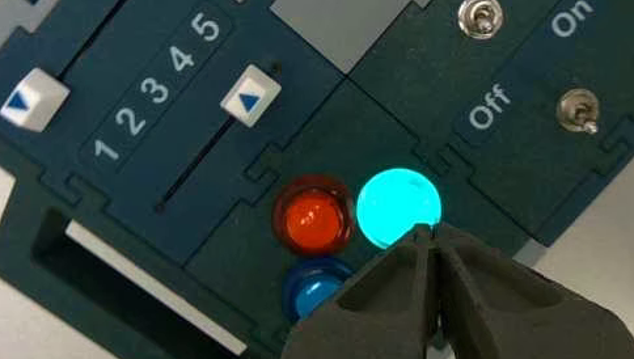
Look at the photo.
Question: I need to know: is the spot at 608,332 nearer the camera than the spot at 567,51 is?
a. No
b. Yes
Answer: b

Question: Let me know whether the spot at 216,236 is farther from the camera than 100mm.
a. No
b. Yes
Answer: b

Question: How much distance lies between the spot at 50,271 and the spot at 29,46, point to point?
a. 40mm
b. 86mm
c. 186mm
Answer: b

Question: What's nearer the camera in this picture, the spot at 573,307 or the spot at 599,172?
a. the spot at 573,307
b. the spot at 599,172
Answer: a

Question: Find the depth of the spot at 29,46.
a. 213mm
b. 410mm
c. 110mm
d. 793mm
Answer: a

Question: How far is the spot at 50,271 from me, looking through this camera?
a. 139mm
b. 236mm
Answer: b

Question: Measure the straight-line distance from the spot at 608,332 to the spot at 573,307.
Answer: 9mm

